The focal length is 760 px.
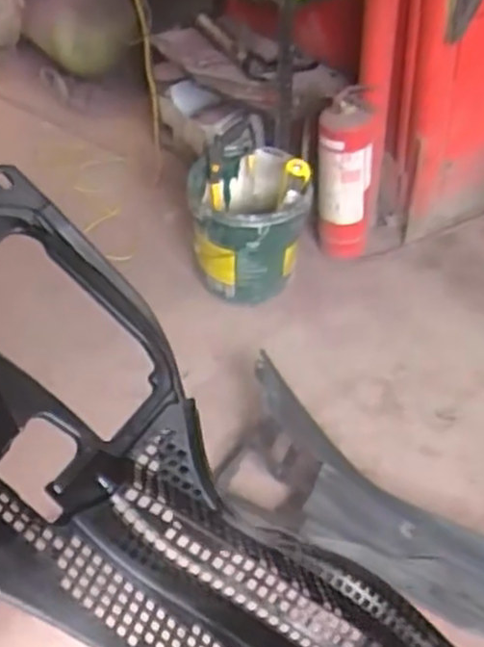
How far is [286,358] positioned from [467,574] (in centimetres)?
62.3

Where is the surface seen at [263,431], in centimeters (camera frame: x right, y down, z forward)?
(4.2, 21.9, 156.2)

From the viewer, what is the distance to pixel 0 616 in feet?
4.385

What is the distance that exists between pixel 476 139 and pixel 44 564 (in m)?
1.838

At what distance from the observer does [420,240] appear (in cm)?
207.5

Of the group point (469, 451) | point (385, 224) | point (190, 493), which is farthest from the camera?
point (385, 224)

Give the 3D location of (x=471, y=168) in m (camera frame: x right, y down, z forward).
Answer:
(0.617, -0.419, 2.083)

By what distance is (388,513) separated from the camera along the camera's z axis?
4.665 feet

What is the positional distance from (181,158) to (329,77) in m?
0.627

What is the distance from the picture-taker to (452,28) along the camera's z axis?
1797 millimetres

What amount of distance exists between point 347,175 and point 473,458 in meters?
0.708

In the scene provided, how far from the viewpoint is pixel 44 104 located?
2770 millimetres

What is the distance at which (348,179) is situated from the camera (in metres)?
1.855

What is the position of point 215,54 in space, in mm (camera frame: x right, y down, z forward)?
(-76, -756, 2102)

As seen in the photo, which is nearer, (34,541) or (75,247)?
(34,541)

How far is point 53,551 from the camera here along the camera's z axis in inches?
17.99

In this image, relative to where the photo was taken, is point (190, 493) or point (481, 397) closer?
point (190, 493)

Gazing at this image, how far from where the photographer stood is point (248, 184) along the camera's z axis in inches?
77.11

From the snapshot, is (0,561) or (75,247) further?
(75,247)

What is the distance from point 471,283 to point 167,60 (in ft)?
3.487

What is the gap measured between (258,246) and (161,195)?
60.9 centimetres

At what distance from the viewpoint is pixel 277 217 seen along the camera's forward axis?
68.96 inches

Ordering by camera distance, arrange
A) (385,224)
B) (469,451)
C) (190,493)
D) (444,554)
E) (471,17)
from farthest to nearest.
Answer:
1. (385,224)
2. (471,17)
3. (469,451)
4. (444,554)
5. (190,493)
